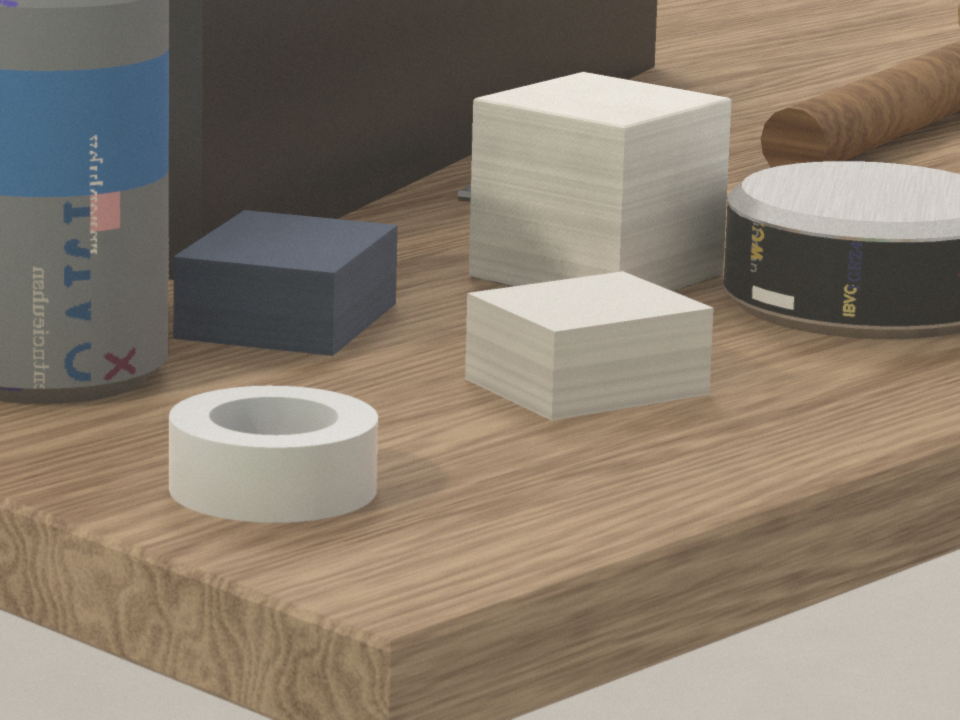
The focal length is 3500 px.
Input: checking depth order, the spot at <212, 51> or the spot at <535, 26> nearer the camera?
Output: spot at <212, 51>
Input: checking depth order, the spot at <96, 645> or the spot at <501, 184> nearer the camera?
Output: spot at <96, 645>
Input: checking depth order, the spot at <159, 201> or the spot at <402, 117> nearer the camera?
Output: spot at <159, 201>
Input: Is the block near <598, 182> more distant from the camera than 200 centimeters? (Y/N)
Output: N
